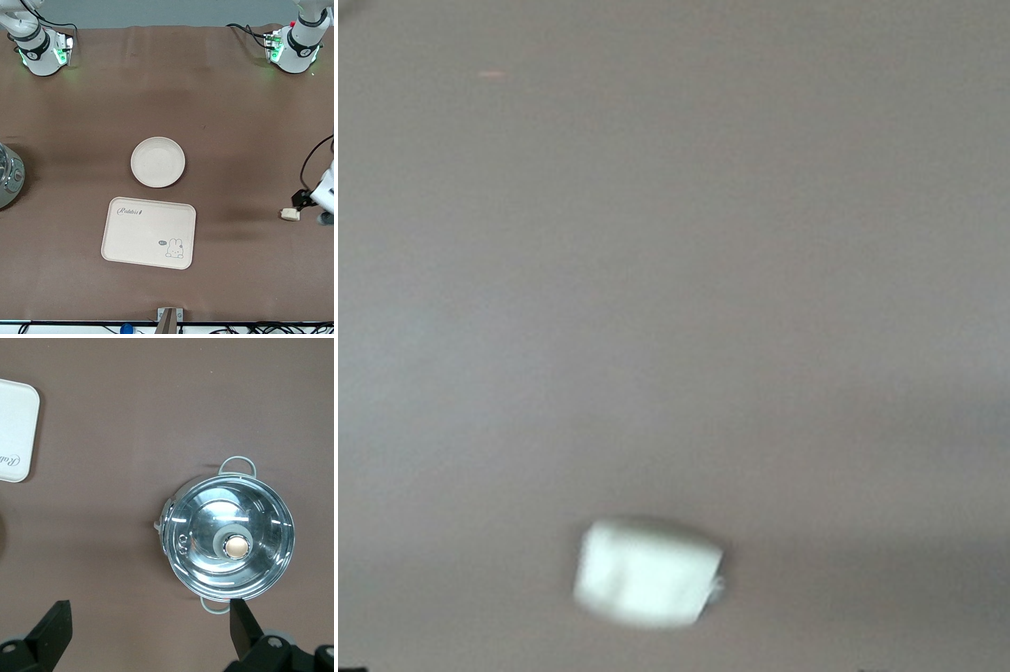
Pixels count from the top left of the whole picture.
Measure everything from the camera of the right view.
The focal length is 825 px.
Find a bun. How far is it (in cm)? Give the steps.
Pixel: (648, 573)
Edge pixels: (578, 563), (723, 585)
Apparent size = √((723 - 578)² + (585 - 563)²) = 147 px
Physical size ≈ 6.8 cm
Distance from the camera = focal length · physical size / apparent size = 825 · 6.8 / 147 = 38.2 cm
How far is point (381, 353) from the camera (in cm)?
39.1
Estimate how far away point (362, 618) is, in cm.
39.4
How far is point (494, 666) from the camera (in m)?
0.390
